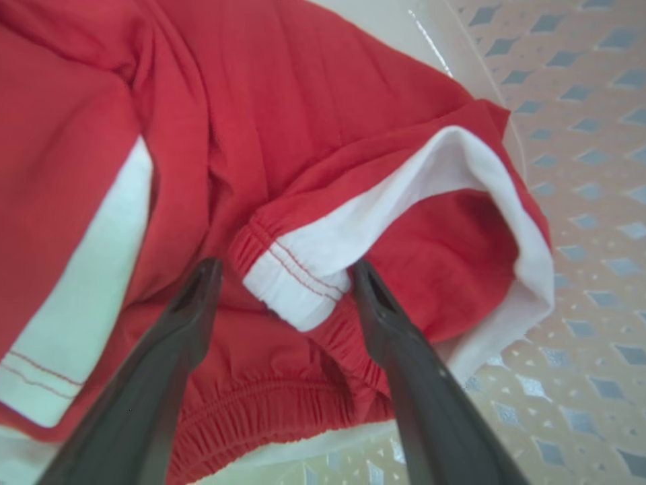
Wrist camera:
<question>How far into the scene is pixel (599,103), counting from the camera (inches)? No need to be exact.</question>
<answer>From the viewpoint of this photo, pixel (599,103) is 4 in away.</answer>
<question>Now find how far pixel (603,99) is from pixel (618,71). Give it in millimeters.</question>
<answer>The Euclidean distance from pixel (618,71) to pixel (603,99) measures 8 mm.</answer>
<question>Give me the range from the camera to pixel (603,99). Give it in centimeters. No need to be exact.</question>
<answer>Pixel (603,99) has a depth from the camera of 10 cm.</answer>
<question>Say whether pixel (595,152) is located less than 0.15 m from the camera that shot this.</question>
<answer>Yep</answer>
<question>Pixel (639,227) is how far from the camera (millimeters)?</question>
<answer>The range from the camera to pixel (639,227) is 100 mm.</answer>
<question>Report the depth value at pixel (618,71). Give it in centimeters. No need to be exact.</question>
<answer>Pixel (618,71) lies at roughly 9 cm from the camera.</answer>
